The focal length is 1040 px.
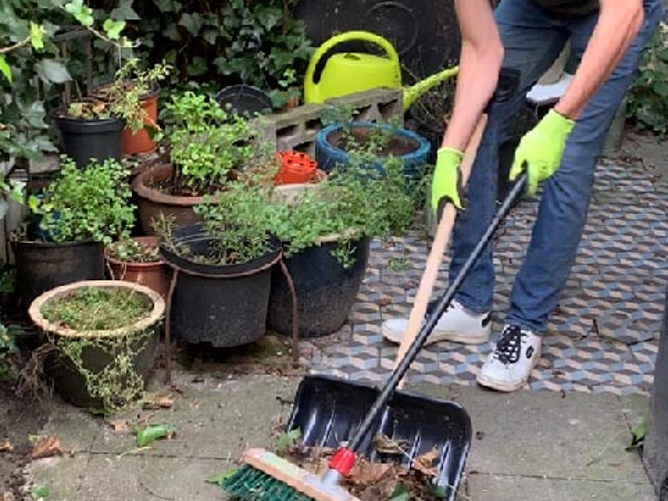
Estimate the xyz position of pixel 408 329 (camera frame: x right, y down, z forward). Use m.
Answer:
(0.19, 0.21, 2.70)

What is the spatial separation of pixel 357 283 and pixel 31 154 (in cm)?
131

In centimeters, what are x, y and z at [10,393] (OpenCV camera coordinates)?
(-97, 43, 311)

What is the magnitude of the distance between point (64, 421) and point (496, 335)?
148cm

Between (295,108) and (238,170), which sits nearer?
(238,170)

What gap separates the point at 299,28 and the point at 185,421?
9.62 ft

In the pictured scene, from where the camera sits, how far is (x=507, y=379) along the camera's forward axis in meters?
3.24

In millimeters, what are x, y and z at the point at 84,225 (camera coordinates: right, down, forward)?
(-796, -80, 3310)

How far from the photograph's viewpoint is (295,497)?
240 centimetres

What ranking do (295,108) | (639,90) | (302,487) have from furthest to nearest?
(639,90)
(295,108)
(302,487)

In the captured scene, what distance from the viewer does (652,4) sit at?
10.0 feet

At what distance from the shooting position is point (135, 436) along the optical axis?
116 inches

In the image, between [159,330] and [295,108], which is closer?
[159,330]

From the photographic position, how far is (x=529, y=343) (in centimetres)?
334

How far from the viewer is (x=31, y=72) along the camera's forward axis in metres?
2.87

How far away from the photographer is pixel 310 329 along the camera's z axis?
352 cm

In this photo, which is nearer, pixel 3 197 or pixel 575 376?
pixel 3 197

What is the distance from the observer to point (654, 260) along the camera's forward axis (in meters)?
4.32

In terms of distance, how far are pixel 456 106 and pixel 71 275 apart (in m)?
1.32

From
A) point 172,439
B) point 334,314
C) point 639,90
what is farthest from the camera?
point 639,90

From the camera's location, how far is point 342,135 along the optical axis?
440 centimetres

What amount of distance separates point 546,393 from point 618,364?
35 cm

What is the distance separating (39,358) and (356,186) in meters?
1.17
